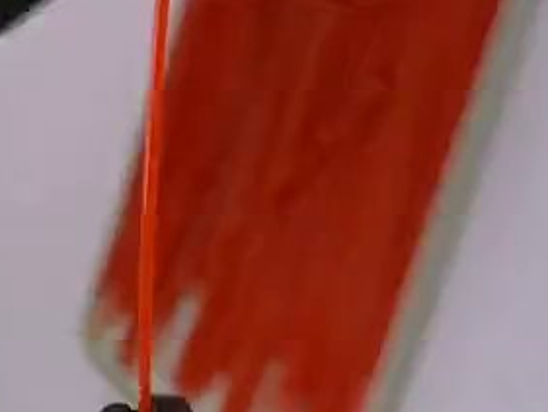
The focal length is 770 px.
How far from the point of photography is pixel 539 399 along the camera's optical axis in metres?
0.332

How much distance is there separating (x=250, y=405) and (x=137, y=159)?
0.702 ft

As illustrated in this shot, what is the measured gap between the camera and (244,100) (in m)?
0.480

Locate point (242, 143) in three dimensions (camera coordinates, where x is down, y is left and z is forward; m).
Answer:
(-0.039, 0.020, 0.475)

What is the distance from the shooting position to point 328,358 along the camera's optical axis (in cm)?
40.1

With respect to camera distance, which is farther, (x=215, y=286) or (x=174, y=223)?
(x=174, y=223)

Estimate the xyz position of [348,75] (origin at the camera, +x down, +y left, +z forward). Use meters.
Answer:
(-0.070, -0.039, 0.420)

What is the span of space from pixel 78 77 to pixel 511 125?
41.7cm

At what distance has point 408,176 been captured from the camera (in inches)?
15.10

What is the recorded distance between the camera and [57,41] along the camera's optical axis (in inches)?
27.70

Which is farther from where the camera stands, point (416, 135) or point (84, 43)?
point (84, 43)

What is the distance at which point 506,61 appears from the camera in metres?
0.362

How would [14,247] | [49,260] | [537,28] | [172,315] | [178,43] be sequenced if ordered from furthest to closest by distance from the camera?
[14,247] > [49,260] > [178,43] > [172,315] > [537,28]

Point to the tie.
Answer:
(162,36)

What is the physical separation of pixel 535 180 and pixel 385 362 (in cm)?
10.6

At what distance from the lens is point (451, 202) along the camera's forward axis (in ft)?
1.208

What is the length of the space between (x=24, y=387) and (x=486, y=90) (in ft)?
1.500

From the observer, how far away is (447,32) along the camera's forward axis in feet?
1.245
